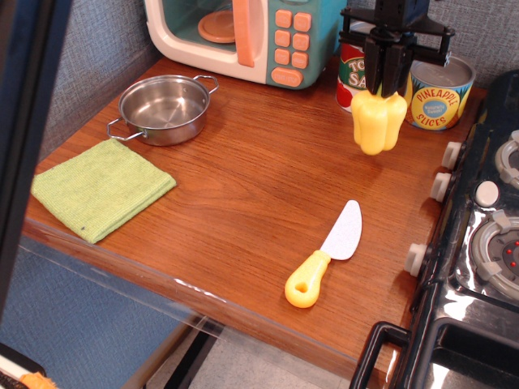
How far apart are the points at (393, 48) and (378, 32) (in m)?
0.023
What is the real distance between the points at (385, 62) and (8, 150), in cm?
37.1
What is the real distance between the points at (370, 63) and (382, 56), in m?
0.014
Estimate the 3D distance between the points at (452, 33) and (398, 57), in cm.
4.6
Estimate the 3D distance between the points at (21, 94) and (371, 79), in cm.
35.2
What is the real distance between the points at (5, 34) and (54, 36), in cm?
1.6
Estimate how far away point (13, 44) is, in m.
0.143
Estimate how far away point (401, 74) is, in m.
0.427
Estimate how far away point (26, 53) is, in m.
0.147
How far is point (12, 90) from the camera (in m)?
0.148
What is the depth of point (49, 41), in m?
0.152
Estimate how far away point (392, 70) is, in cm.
42.8
